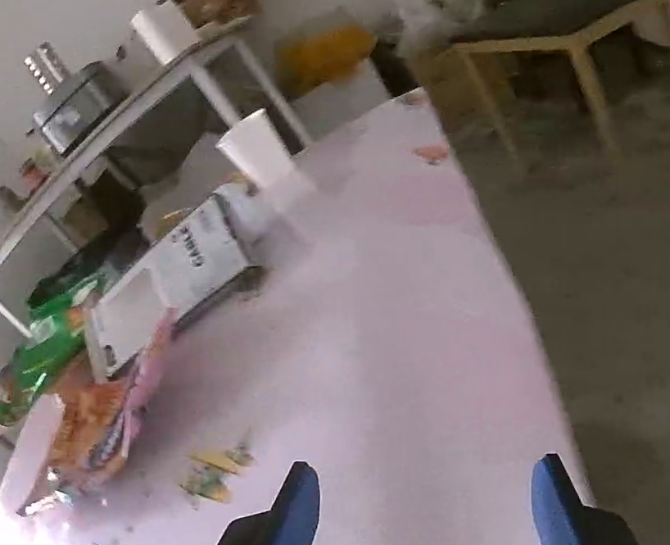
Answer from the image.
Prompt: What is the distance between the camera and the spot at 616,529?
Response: 7.8 cm

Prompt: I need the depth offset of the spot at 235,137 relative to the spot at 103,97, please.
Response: -76.8 cm

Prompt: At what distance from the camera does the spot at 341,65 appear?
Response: 200.8 cm

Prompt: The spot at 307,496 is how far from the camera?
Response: 11.2 cm

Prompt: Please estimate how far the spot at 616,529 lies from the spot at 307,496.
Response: 7.1 cm

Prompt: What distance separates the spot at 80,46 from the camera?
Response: 222.2 cm

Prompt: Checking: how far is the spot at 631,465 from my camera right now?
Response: 54.2 cm

